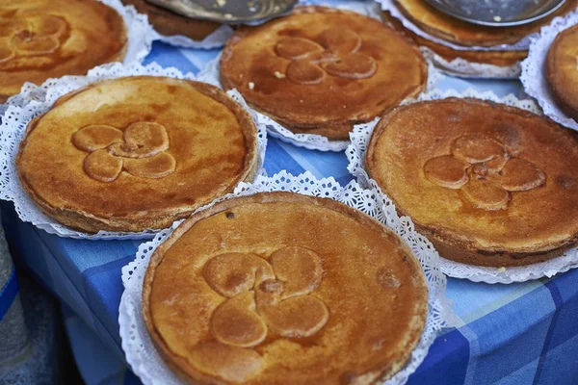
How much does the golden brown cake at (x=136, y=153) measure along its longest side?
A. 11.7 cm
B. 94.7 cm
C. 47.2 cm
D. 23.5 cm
D. 23.5 cm
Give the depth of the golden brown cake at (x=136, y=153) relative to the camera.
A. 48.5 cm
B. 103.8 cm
B. 103.8 cm
